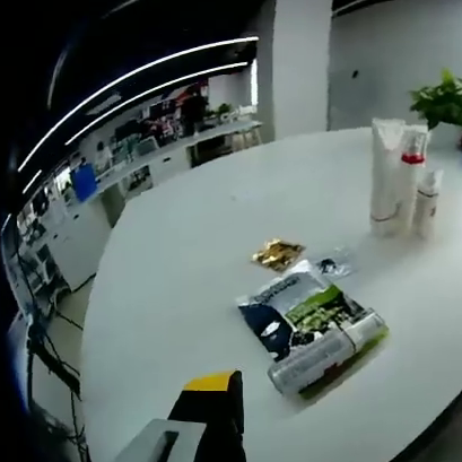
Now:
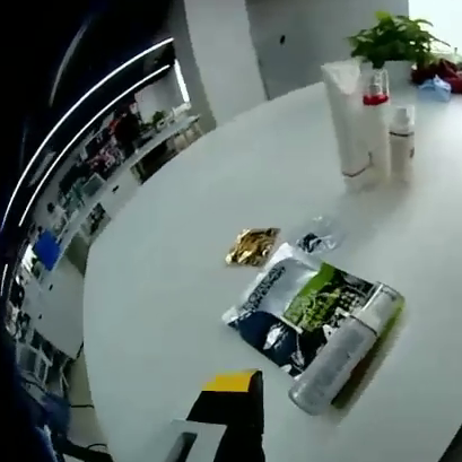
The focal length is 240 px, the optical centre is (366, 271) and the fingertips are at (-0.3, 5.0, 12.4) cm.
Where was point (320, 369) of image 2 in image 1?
[300, 360]
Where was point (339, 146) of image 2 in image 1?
[372, 192]
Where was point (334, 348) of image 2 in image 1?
[316, 348]
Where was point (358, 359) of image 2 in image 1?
[334, 361]
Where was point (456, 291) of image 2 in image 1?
[437, 335]
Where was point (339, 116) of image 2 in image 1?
[378, 167]
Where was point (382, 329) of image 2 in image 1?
[362, 345]
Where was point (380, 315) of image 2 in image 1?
[363, 334]
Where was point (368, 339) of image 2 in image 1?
[347, 348]
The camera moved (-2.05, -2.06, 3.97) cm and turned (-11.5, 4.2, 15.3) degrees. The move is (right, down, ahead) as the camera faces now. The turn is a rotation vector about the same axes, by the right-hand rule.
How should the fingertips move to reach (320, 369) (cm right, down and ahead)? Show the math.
Same point in image 1: (300, 360)
Lens distortion: small
With the camera's turn undone = (300, 360) rotated by (11.5, -4.2, -15.3) degrees = (304, 326)
Parallax in y = 326 - 369 = -43 px
Pixels from centre = 326 - 271 = 55 px
Depth = (focal length * move down - pixels from centre * move ahead) / parallax = (240 * (-2.06) - 55 * 3.97) / (-43) = (-494.4 - 218.35) / (-43) = -712.75 / (-43) = 16.6 cm
Right of the camera ≈ -3.4 cm
Down from the camera ≈ 7.4 cm
From the fingertips = (right, down, depth) - fingertips = (-3.4, 7.4, 16.6) - (-0.3, 5.0, 12.4) = (-3.1, 2.4, 4.2) cm
Is that point where the fingertips would close? no
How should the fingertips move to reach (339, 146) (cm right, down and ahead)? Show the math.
Same point in image 1: (372, 192)
Lens distortion: too large to triangulate
Depth by eye ≈ 26.7 cm
Right of the camera ≈ -3.3 cm
Down from the camera ≈ -15.5 cm
From the fingertips = (right, down, depth) - fingertips = (-3.3, -15.5, 26.7) - (-0.3, 5.0, 12.4) = (-3.0, -20.5, 14.3) cm
Is that point where the fingertips would close? no
